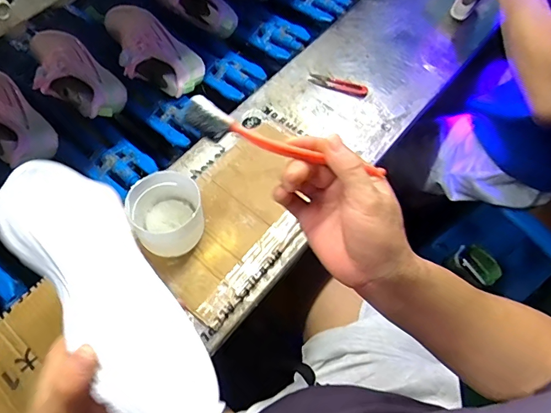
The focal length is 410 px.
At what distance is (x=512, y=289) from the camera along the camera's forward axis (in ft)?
3.75

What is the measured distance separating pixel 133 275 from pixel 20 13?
0.24 metres

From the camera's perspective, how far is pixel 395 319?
14.84 inches

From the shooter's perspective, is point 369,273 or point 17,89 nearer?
point 369,273

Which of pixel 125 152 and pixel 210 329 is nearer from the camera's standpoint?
pixel 210 329

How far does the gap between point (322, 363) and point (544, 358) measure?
0.32 metres

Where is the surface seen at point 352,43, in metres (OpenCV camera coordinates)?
(0.138, -0.300, 0.765)

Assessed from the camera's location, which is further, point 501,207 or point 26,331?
point 501,207

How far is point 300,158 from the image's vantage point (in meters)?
0.34

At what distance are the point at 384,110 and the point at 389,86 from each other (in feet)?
0.20

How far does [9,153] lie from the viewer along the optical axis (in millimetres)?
589

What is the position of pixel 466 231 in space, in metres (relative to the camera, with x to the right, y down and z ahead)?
(0.493, 0.064, 1.138)

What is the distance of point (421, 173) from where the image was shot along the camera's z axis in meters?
0.97

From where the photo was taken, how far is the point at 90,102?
0.64 metres

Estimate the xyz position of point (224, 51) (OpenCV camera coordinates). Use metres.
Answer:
(-0.105, -0.314, 0.810)

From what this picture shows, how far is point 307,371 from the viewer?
1.883 feet

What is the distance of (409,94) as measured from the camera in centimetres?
72.2

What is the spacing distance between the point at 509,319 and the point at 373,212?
0.553 ft

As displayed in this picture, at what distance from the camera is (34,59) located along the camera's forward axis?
2.370 ft

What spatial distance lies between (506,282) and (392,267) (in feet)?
3.17

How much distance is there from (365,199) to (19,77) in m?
0.70

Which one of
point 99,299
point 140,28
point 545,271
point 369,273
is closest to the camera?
point 99,299

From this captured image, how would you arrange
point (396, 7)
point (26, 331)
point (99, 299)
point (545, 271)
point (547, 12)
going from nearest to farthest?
1. point (99, 299)
2. point (26, 331)
3. point (547, 12)
4. point (396, 7)
5. point (545, 271)
